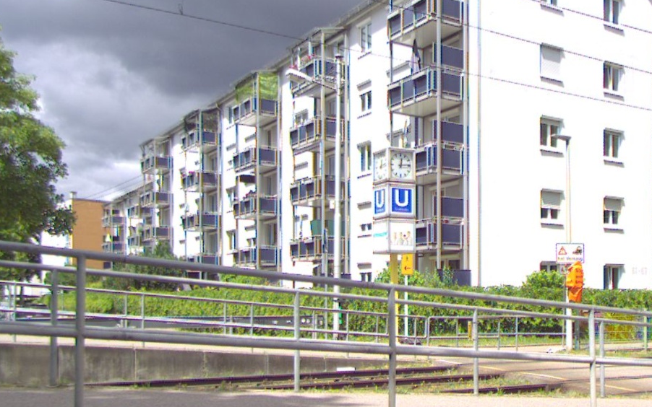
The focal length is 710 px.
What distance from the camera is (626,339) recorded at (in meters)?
18.2

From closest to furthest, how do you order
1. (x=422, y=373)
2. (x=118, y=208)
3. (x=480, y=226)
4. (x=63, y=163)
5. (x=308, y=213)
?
(x=422, y=373) < (x=480, y=226) < (x=63, y=163) < (x=308, y=213) < (x=118, y=208)

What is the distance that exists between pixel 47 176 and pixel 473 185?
62.6 feet

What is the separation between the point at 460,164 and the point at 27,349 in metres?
18.7

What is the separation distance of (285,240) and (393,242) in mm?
24644

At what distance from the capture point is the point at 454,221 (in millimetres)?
26944

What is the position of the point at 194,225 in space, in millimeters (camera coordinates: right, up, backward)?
(-9378, -1617, -52427)

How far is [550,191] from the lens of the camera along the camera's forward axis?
2810cm

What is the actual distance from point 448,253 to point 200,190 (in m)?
29.2

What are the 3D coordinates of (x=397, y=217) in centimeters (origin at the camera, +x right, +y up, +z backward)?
(170, -33, -1675)

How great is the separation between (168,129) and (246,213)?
1976cm

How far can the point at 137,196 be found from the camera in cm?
6178

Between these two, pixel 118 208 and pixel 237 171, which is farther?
pixel 118 208

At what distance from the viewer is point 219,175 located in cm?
5037

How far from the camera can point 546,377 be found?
10989 mm

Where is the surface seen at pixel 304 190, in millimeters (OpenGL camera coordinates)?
(-971, 572, -35189)

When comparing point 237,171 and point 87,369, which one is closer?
point 87,369

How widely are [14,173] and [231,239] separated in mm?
17780

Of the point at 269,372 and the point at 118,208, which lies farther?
the point at 118,208

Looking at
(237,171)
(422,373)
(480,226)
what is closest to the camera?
(422,373)

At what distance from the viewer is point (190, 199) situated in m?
55.6

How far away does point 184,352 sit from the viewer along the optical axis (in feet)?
41.8

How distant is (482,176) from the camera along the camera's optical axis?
26448mm
